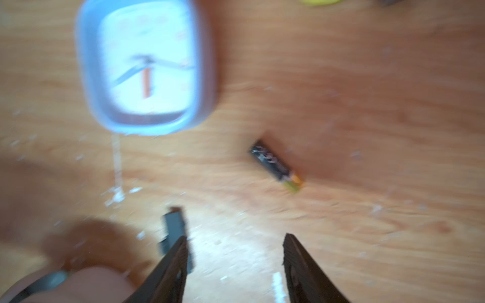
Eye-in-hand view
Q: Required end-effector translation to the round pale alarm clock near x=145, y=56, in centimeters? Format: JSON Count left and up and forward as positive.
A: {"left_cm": 6.8, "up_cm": 8.8, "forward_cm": 7.4}
